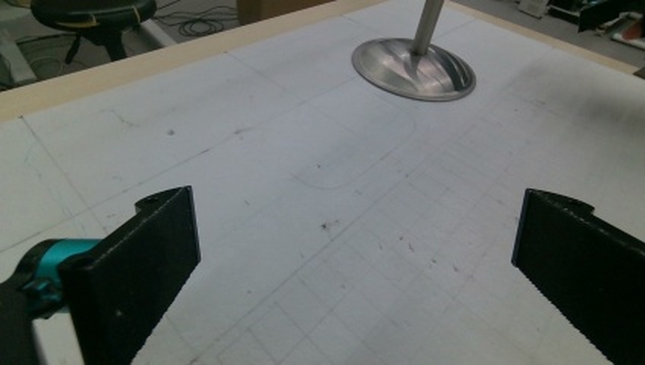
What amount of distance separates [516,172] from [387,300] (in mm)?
176

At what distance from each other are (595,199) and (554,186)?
32mm

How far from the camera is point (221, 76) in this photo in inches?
13.41

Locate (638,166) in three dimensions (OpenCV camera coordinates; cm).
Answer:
(29.6, -1.5, 30.8)

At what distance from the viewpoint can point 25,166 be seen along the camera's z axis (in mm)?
233

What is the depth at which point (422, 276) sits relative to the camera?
0.206 meters

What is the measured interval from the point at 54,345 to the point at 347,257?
15.7cm

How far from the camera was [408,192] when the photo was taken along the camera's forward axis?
254 millimetres

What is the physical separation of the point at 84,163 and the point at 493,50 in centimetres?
49.9

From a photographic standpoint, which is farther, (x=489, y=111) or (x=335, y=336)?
(x=489, y=111)

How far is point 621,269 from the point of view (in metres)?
0.062

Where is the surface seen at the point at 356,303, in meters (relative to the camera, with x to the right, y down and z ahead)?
(0.019, 0.069, 0.189)

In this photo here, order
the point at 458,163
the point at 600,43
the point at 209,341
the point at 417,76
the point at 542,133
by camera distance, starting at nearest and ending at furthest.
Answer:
the point at 209,341 < the point at 458,163 < the point at 542,133 < the point at 417,76 < the point at 600,43

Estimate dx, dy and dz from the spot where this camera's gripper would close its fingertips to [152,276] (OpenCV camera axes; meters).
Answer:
(-0.046, 0.013, -0.042)

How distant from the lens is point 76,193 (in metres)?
0.221

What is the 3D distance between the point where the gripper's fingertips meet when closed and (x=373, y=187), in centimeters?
14.3

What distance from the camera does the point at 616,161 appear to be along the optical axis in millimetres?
310

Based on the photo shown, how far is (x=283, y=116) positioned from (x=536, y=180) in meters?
0.227

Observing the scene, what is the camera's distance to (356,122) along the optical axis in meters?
0.310

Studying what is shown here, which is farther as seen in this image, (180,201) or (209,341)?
(209,341)

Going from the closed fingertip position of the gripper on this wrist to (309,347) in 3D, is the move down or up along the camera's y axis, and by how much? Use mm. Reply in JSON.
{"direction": "down", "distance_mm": 78}

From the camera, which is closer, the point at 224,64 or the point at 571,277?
the point at 571,277

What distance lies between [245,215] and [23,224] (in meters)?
0.134

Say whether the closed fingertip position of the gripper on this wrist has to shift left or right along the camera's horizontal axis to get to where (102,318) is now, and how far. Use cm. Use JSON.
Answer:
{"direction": "left", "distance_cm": 4.8}

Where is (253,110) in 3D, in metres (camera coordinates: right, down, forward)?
(-0.064, -0.067, 0.307)

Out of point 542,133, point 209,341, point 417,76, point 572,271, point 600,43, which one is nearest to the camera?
point 572,271

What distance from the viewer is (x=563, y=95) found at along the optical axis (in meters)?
0.391
